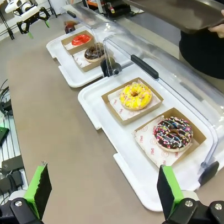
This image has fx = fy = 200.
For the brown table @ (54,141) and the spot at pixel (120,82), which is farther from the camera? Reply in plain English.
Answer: When the brown table @ (54,141) and the spot at pixel (120,82) are compared by camera distance, the farther is the spot at pixel (120,82).
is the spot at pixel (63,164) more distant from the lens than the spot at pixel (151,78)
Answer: no
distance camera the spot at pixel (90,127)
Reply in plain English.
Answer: The spot at pixel (90,127) appears at a camera distance of 0.58 m.
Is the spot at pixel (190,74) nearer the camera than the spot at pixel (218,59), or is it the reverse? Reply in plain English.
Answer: Looking at the spot at pixel (190,74) and the spot at pixel (218,59), what sits nearer the lens is the spot at pixel (190,74).
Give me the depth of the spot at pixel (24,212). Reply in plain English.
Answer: Relative to the camera, the spot at pixel (24,212) sits at a depth of 0.08 m.
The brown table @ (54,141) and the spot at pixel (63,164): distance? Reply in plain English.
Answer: The estimated distance from the spot at pixel (63,164) to the brown table @ (54,141) is 0.09 m.
